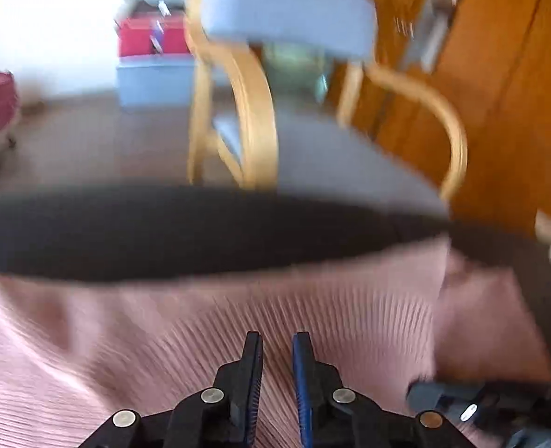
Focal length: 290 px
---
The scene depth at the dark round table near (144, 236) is 8.3 in.
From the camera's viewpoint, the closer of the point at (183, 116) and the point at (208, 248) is the point at (208, 248).
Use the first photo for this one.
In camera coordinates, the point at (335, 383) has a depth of 3.2 in.
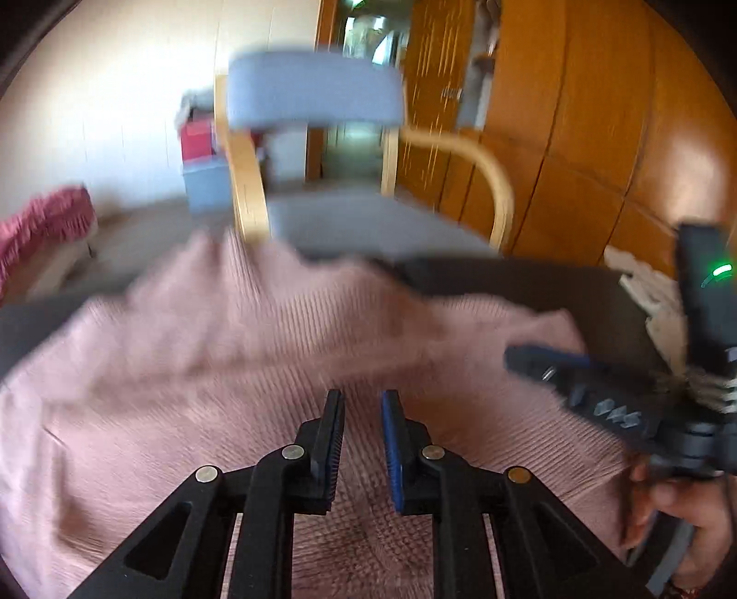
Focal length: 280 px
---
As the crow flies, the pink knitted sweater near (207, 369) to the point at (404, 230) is 19.0 in.
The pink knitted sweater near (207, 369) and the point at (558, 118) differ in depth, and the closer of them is the pink knitted sweater near (207, 369).
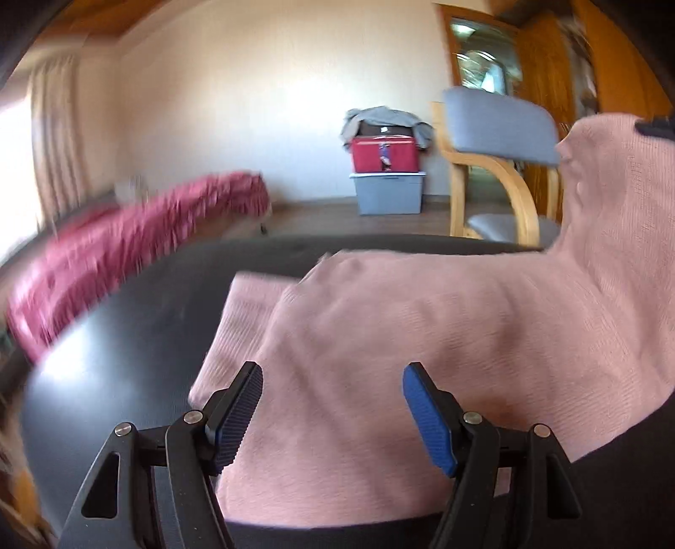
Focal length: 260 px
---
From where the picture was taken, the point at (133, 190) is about 88.7 in away.
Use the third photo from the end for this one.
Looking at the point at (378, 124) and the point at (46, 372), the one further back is the point at (378, 124).
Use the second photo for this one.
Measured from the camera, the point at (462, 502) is 2.1 in away.
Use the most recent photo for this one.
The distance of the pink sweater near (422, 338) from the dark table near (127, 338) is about 13.6 in.
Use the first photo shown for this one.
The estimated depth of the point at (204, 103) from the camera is 23.7 in.
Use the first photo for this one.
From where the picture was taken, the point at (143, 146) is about 52.3 in away.
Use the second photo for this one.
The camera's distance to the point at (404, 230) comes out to 21.6 in.
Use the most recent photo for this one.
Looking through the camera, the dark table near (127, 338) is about 10.3 in away.
